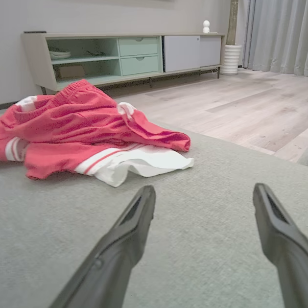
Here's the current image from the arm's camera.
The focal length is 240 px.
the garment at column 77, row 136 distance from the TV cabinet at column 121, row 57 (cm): 195
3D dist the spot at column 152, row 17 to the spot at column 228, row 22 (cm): 128
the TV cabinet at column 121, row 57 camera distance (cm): 213
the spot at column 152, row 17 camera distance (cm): 259
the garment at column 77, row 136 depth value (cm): 35
